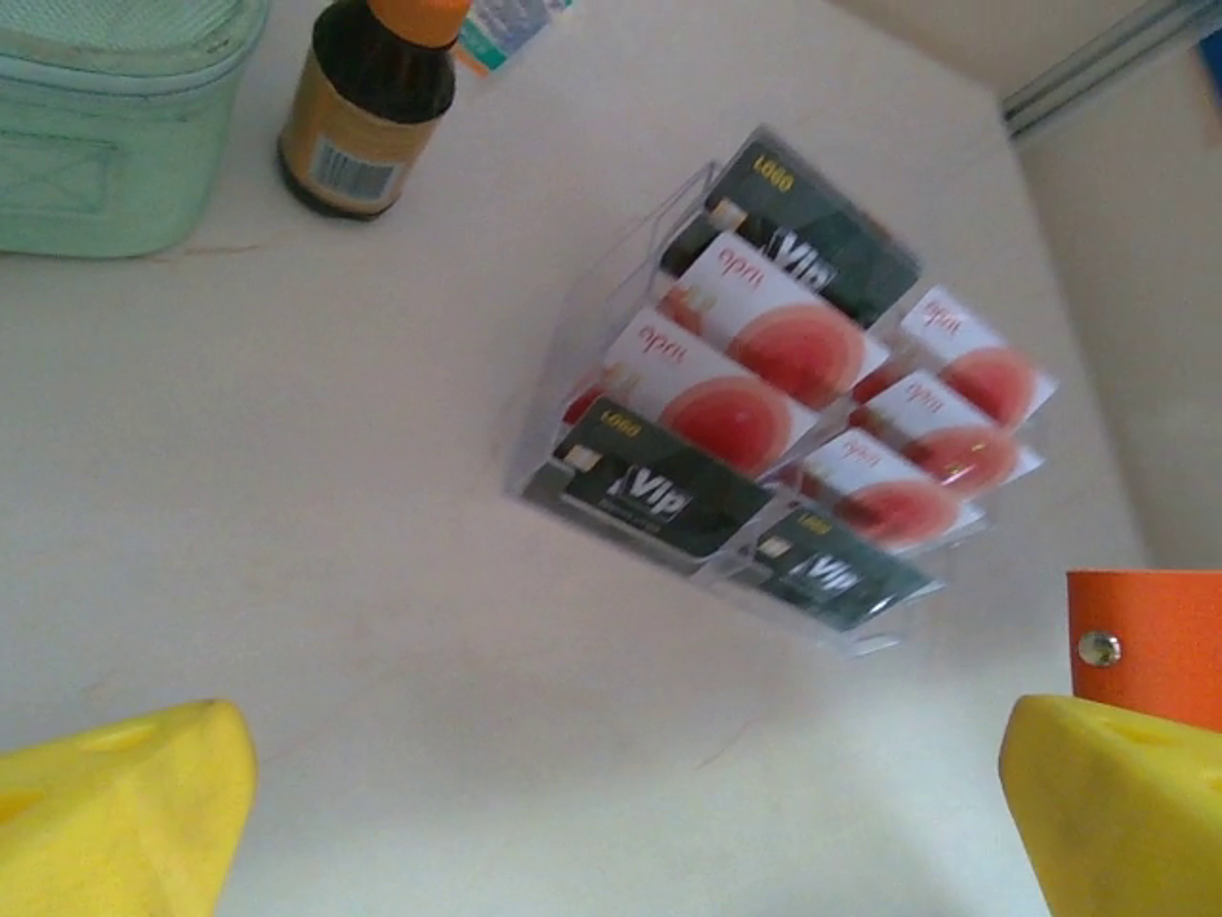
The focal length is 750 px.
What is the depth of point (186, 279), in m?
0.243
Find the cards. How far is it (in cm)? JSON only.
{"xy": [783, 411], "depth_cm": 28.5}
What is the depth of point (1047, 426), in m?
0.554
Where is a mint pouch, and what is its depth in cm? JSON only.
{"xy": [113, 132], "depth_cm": 18.5}
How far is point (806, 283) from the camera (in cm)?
27.6
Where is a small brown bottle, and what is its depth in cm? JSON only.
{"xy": [373, 106], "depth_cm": 22.6}
